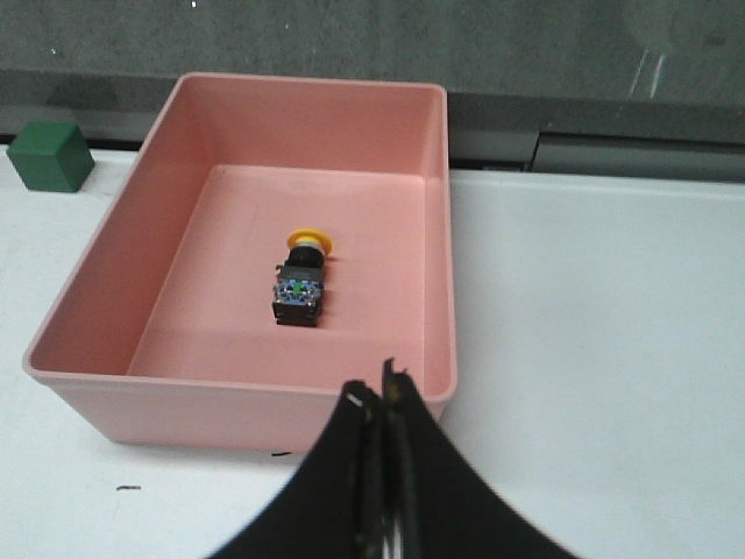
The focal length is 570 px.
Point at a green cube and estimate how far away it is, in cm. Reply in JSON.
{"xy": [50, 156], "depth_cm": 51.8}
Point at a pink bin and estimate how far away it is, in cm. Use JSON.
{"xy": [161, 342], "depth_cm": 43.7}
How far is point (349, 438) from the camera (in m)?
0.088
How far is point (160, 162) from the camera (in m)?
0.464
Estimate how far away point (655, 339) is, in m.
0.453
